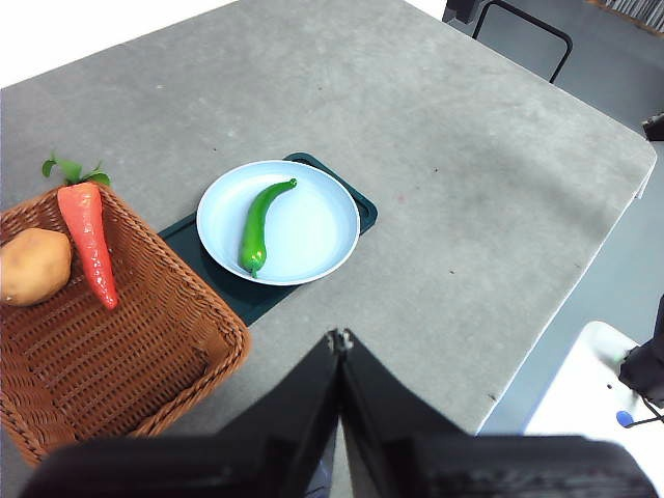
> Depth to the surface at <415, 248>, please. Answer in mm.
625 millimetres
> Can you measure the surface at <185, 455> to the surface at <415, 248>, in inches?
23.0 inches
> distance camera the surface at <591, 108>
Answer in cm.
87.9 centimetres
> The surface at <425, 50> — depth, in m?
0.910 metres
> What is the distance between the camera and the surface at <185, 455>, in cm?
5.4 centimetres
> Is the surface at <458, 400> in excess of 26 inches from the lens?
no
